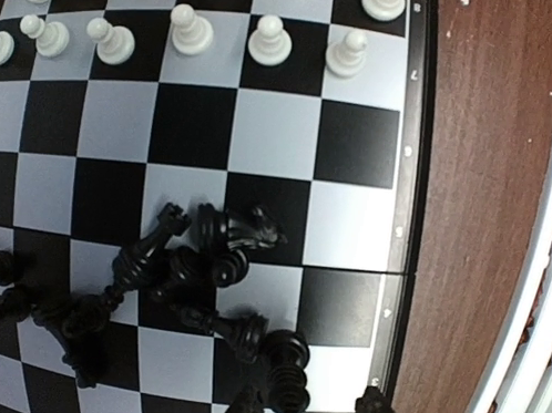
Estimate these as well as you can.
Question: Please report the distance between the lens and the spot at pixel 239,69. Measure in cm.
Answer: 13.5 centimeters

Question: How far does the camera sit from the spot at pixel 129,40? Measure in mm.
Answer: 129 millimeters

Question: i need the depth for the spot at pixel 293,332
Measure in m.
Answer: 0.136 meters

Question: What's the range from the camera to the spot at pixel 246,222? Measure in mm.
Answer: 129 millimeters

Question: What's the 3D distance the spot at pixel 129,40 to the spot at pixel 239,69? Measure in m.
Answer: 0.046 meters

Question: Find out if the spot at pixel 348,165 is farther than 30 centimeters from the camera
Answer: No

